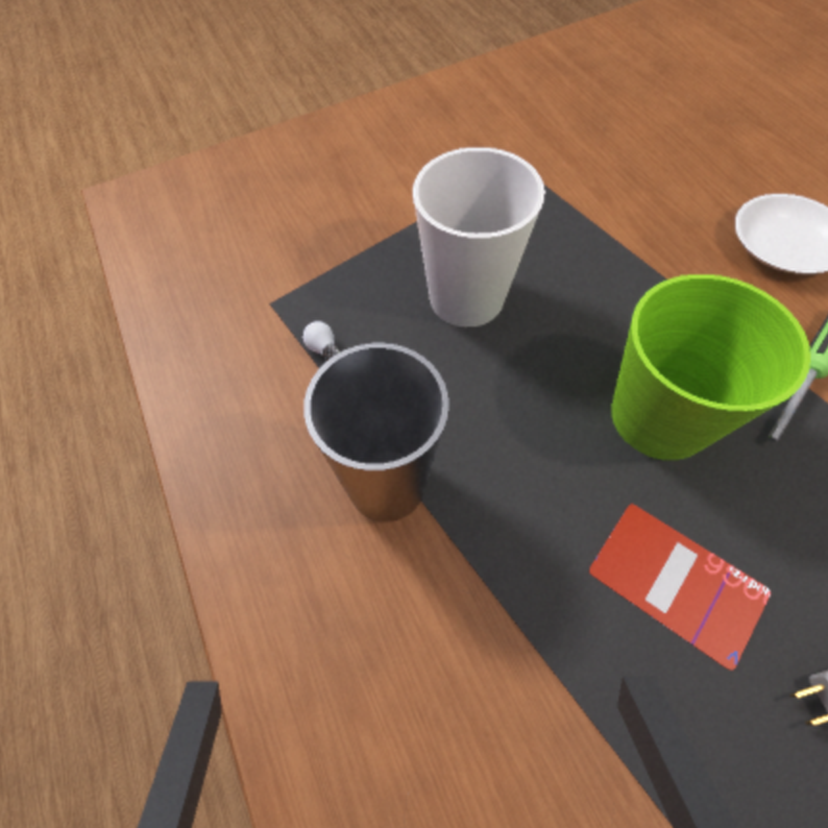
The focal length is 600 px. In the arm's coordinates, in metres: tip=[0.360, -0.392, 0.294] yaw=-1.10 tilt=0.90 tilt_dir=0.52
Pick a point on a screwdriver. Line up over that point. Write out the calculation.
Screwdriver: at (823, 354)
Spot straight below the gripper: (419, 723)
Offset right in the picture: about 0.279 m
Offset up in the picture: about 0.210 m
Picture right, in the arm's axes = (cos(yaw), sin(yaw)) = (cos(-1.10), sin(-1.10)) = (0.454, -0.891)
Picture up, in the arm's axes = (-sin(yaw), cos(yaw)) = (0.891, 0.454)
Move = offset right * picture right + offset up * picture up = 0.279 * (0.454, -0.891) + 0.210 * (0.891, 0.454) = (0.314, -0.153) m
Goal = tip + move = (0.360, -0.392) + (0.314, -0.153) = (0.674, -0.545) m
Length of the move = sqrt(0.314^2 + (-0.153)^2) = 0.349 m
Lined up already (within 0.02 m)? 0.349 >= 0.02, so no
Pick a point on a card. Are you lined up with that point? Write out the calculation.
Card: at (681, 584)
Spot straight below the gripper: (419, 723)
Offset right in the picture: about 0.155 m
Offset up in the picture: about 0.068 m
Picture right, in the arm's axes = (cos(yaw), sin(yaw)) = (cos(-1.10), sin(-1.10)) = (0.454, -0.891)
Picture up, in the arm's axes = (-sin(yaw), cos(yaw)) = (0.891, 0.454)
Move = offset right * picture right + offset up * picture up = 0.155 * (0.454, -0.891) + 0.068 * (0.891, 0.454) = (0.131, -0.107) m
Goal = tip + move = (0.360, -0.392) + (0.131, -0.107) = (0.491, -0.499) m
Length of the move = sqrt(0.131^2 + (-0.107)^2) = 0.169 m
Lined up (within 0.02 m)? 0.169 >= 0.02, so no
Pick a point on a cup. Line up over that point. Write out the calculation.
Cup: at (379, 425)
Spot straight below the gripper: (419, 723)
Offset right in the picture: about -0.016 m
Offset up in the picture: about 0.162 m
Picture right, in the arm's axes = (cos(yaw), sin(yaw)) = (cos(-1.10), sin(-1.10)) = (0.454, -0.891)
Picture up, in the arm's axes = (-sin(yaw), cos(yaw)) = (0.891, 0.454)
Move = offset right * picture right + offset up * picture up = -0.016 * (0.454, -0.891) + 0.162 * (0.891, 0.454) = (0.137, 0.088) m
Goal = tip + move = (0.360, -0.392) + (0.137, 0.088) = (0.497, -0.304) m
Length of the move = sqrt(0.137^2 + 0.088^2) = 0.163 m
Lined up already (within 0.02 m)? 0.163 >= 0.02, so no
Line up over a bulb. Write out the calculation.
Bulb: at (319, 340)
Spot straight below the gripper: (419, 723)
Offset right in the picture: about -0.059 m
Offset up in the picture: about 0.241 m
Picture right, in the arm's axes = (cos(yaw), sin(yaw)) = (cos(-1.10), sin(-1.10)) = (0.454, -0.891)
Picture up, in the arm's axes = (-sin(yaw), cos(yaw)) = (0.891, 0.454)
Move = offset right * picture right + offset up * picture up = -0.059 * (0.454, -0.891) + 0.241 * (0.891, 0.454) = (0.188, 0.162) m
Goal = tip + move = (0.360, -0.392) + (0.188, 0.162) = (0.548, -0.230) m
Length of the move = sqrt(0.188^2 + 0.162^2) = 0.248 m
Lined up already (within 0.02 m)? 0.248 >= 0.02, so no
